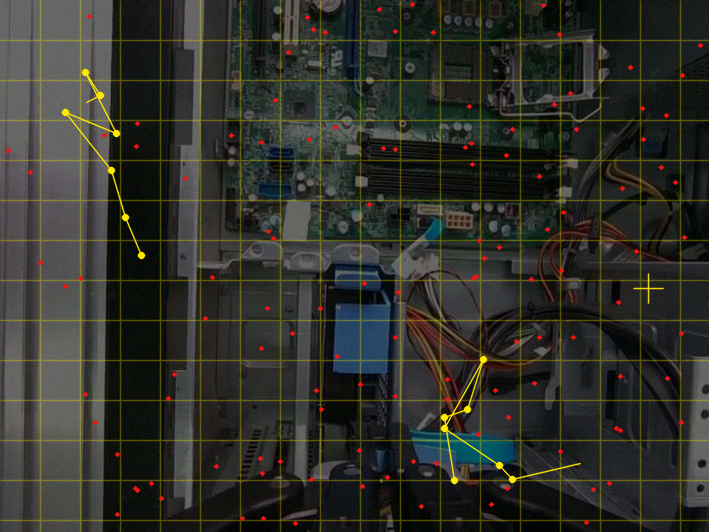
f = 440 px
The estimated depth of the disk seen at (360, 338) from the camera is 16.4cm.
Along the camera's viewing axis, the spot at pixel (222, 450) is 27.2cm out.
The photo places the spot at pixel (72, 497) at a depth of 31.1cm.
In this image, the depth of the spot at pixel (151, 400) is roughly 14.2cm.
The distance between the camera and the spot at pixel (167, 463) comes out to 14.6cm.
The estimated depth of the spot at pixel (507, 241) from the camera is 31.4cm.
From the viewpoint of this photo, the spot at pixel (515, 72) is 30.3cm away.
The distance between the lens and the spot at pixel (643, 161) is 33.1cm.
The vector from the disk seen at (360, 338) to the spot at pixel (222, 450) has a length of 16.3cm.
